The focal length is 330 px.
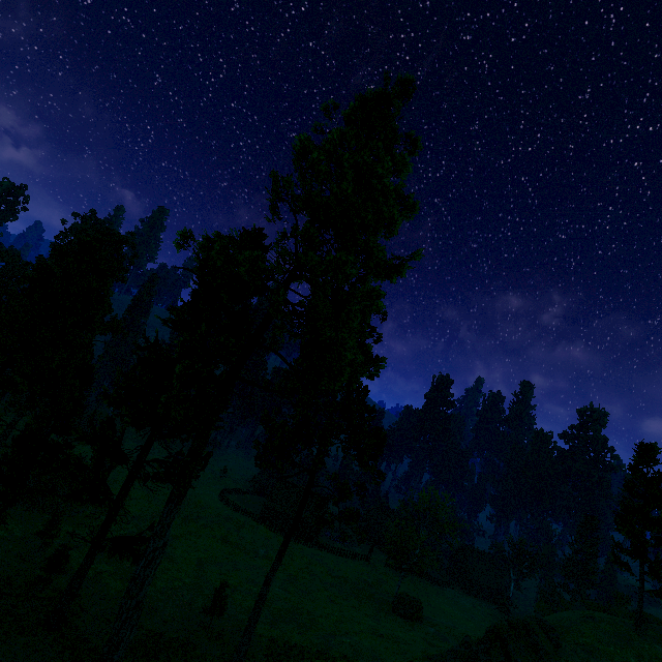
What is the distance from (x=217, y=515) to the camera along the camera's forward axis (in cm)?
5291

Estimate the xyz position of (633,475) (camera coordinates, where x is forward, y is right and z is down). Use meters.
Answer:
(33.12, 30.28, 14.44)

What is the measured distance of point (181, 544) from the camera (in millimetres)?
42062

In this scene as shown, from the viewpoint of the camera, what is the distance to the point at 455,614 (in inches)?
2064

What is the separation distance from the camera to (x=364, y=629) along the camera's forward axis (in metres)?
34.7

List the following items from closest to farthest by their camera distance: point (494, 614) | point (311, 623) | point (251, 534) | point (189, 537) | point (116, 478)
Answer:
point (311, 623) → point (189, 537) → point (251, 534) → point (116, 478) → point (494, 614)

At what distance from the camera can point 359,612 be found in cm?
3947

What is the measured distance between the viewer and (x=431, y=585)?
63.5 m

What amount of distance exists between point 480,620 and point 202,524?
4974 centimetres

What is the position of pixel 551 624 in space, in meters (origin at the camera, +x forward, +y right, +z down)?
(30.16, 20.12, 26.72)

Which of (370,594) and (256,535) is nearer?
(370,594)

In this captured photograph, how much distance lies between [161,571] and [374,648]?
74.5 ft

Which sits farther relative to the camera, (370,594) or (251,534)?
(251,534)

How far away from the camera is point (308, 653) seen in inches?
1094

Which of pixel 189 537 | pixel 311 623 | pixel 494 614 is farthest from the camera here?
pixel 494 614

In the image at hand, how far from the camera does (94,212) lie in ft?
241

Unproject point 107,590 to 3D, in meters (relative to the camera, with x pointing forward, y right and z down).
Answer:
(29.02, -19.63, 22.71)

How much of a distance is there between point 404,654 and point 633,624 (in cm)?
2094

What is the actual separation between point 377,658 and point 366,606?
14.0 m

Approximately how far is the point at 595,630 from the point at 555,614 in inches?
154

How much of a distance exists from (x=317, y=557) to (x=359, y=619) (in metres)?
18.7

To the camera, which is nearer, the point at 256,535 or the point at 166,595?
the point at 166,595

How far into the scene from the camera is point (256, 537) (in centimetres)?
5097
